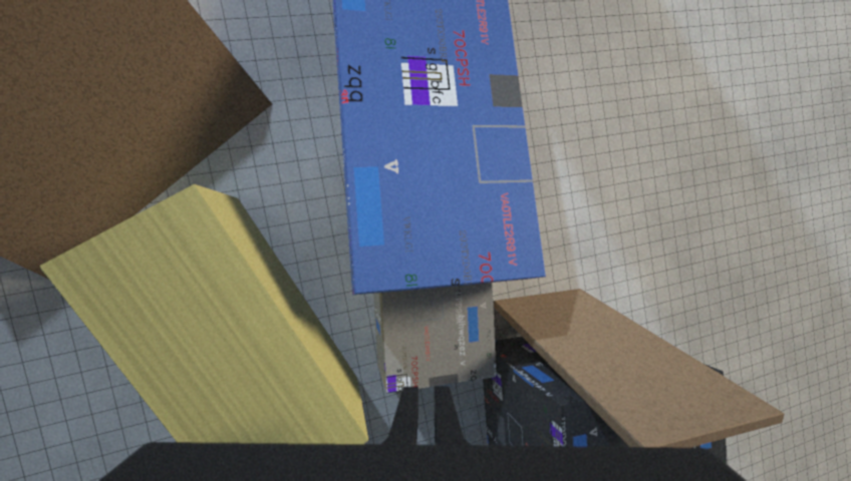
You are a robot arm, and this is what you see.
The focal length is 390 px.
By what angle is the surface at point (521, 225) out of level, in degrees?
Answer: 11 deg
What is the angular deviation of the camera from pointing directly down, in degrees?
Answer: 14 deg
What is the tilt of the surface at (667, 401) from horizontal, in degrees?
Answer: 77 deg
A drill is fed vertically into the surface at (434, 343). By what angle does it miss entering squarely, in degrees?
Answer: 0 deg
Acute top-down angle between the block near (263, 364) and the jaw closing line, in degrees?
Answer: 58 deg
